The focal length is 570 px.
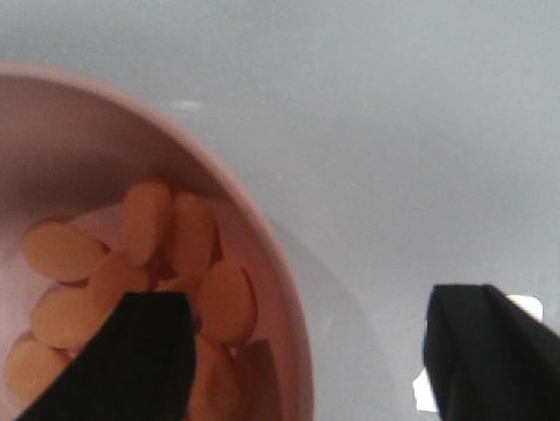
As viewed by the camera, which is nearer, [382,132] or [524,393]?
[524,393]

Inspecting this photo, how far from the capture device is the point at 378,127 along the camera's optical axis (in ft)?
0.559

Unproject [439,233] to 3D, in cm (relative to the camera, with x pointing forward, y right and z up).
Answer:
(17.1, 4.8, -0.7)

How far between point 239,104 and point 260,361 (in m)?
0.076

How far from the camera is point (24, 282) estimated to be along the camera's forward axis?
0.183 metres

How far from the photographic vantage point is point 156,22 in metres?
0.176

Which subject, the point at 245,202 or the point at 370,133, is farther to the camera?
the point at 370,133

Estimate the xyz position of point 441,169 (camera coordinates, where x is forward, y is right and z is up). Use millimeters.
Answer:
(169, 49, 12)

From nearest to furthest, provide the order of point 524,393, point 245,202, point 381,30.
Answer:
point 524,393, point 245,202, point 381,30

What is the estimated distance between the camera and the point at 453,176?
0.554 feet

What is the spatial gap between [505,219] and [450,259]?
20 mm

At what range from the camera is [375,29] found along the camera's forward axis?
6.61 inches

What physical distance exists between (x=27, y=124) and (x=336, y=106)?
0.281 ft

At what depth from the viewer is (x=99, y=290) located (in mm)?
174

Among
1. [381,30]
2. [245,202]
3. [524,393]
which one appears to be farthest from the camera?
[381,30]

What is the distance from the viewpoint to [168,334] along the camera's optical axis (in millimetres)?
101

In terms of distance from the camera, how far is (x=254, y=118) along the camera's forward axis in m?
0.175

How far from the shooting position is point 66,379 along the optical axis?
0.089m

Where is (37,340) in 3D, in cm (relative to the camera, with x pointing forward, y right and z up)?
(18.2, -7.5, -4.0)

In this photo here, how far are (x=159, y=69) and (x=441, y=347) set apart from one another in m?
0.122

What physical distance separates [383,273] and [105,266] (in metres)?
0.084
